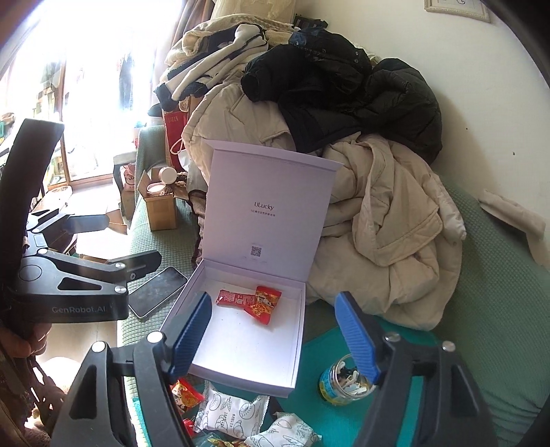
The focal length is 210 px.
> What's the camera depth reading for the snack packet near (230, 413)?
20.6cm.
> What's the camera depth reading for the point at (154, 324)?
33.3cm.
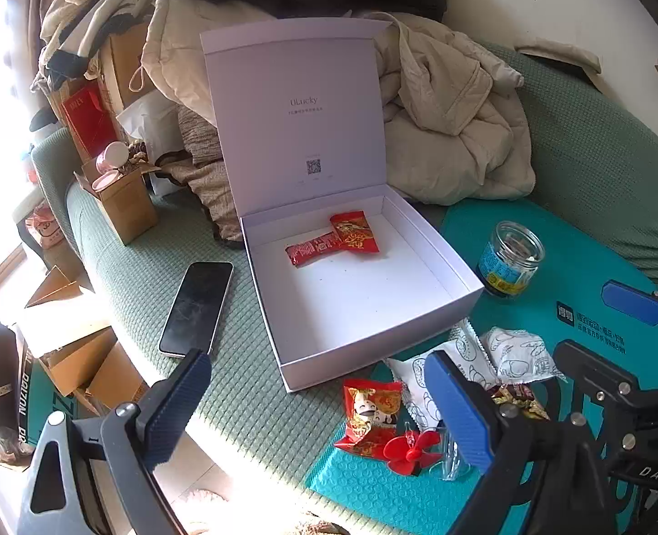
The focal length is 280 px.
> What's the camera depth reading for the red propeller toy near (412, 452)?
18.7cm.
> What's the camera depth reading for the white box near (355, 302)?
32.3cm.
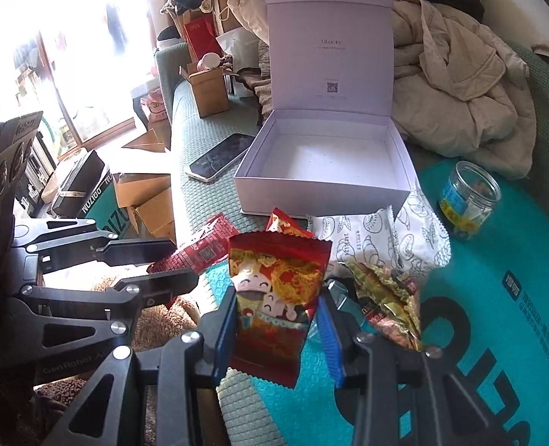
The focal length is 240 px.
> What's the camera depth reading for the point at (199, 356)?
7.0cm.
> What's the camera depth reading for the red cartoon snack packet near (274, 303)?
10.6cm.
